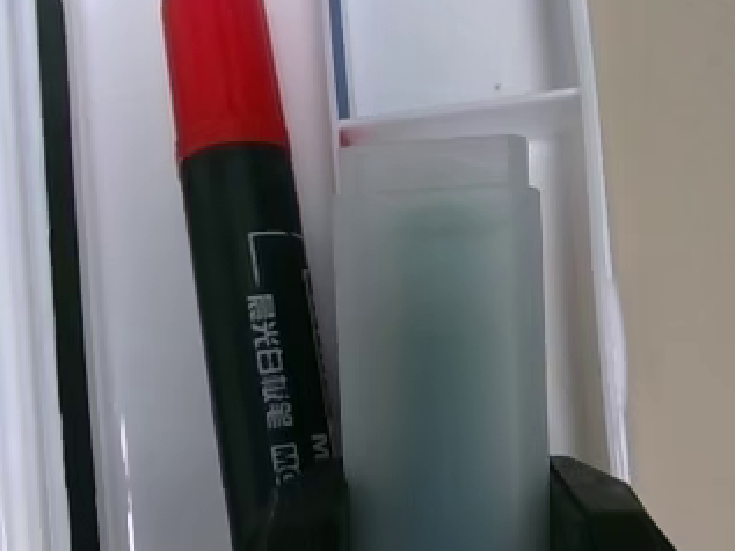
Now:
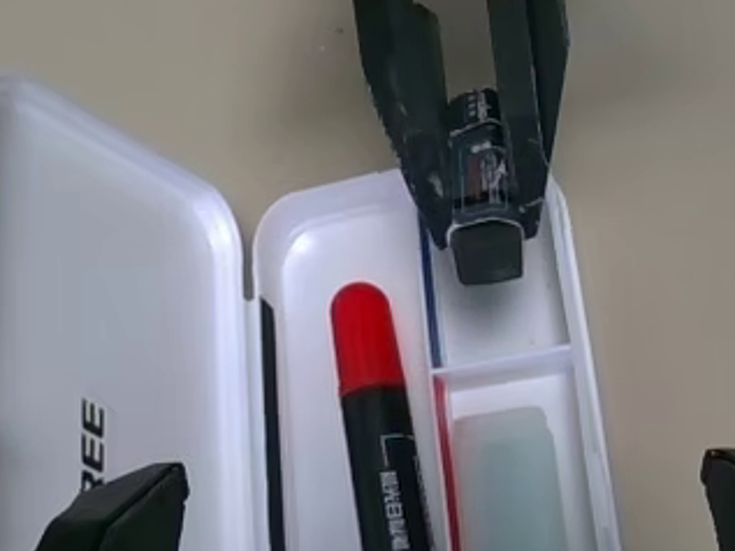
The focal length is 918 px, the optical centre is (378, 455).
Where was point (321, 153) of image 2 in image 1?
out of view
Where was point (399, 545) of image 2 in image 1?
[278, 420]
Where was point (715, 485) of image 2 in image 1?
on the gripper
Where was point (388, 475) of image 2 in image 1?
[260, 302]
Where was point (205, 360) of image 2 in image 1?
out of view
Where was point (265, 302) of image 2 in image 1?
out of view
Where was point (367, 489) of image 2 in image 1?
[225, 323]
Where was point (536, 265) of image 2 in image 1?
out of view
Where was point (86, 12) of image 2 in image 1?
out of view
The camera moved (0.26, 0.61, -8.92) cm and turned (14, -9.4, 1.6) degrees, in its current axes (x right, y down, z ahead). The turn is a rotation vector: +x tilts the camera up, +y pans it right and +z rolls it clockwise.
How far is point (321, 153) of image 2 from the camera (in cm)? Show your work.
In image 1: out of view, so can't triangulate
Estimated depth ≈ 27.6 cm
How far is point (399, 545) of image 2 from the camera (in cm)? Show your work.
In image 1: (278, 420)
Lens distortion: small
Corrected for the turn = (278, 420) rotated by (-14, 9.4, -1.6) degrees = (432, 648)
Disparity in y = 648 − 545 = 103 px
Pixels from centre = 648 − 455 = 193 px
Depth = (focal length × move down − pixels from centre × move ahead) ÷ disparity = (918 × 0.61 − 193 × (-8.92)) ÷ 103 = (559.98 − (-1721.56)) ÷ 103 = 2281.54 ÷ 103 = 22.2 cm
